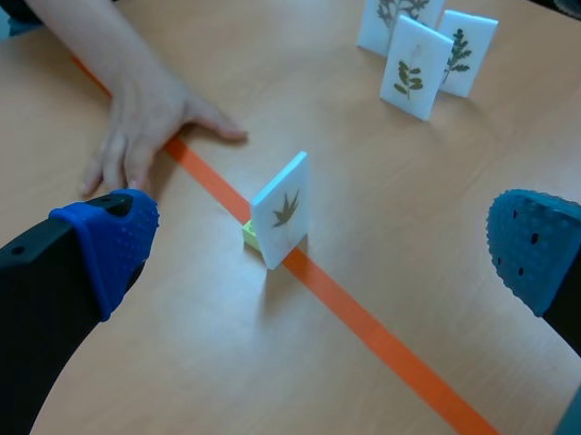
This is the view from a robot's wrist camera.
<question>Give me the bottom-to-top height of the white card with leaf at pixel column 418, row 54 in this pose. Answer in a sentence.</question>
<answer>Its top is 3.6 inches up.</answer>
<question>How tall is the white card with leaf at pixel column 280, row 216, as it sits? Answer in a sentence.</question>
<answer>I'd say 3.4 inches.</answer>
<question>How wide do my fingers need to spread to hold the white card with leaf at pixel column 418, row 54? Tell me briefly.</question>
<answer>Probably around 2.3 inches.</answer>
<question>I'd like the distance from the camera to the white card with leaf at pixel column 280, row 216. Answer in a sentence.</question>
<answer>The depth is 12.0 inches.</answer>
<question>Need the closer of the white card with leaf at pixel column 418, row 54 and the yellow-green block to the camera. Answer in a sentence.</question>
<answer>The yellow-green block is closest.</answer>
